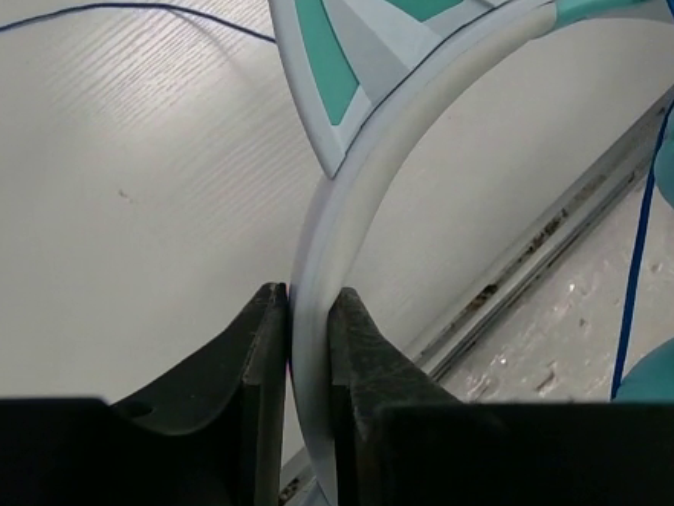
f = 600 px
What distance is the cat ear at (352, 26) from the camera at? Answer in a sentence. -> It's about 4.7 inches away.
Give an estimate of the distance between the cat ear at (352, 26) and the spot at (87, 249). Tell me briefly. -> About 10.9 inches apart.
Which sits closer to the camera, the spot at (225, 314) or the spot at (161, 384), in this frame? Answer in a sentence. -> That would be the spot at (161, 384).
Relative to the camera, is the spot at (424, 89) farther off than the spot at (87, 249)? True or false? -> False.
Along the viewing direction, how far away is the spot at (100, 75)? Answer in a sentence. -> I'd say 13.7 inches.
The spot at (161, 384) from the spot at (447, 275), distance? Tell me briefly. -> About 12.9 inches, straight-line.
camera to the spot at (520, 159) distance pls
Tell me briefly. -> Looks like 16.2 inches.
